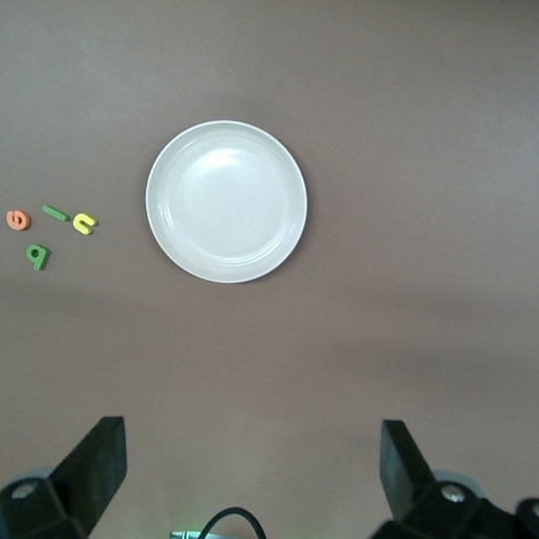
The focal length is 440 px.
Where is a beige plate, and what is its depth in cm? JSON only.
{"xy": [225, 201], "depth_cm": 55.4}
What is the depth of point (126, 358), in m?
0.61
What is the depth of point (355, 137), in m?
0.54
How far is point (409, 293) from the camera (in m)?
0.58
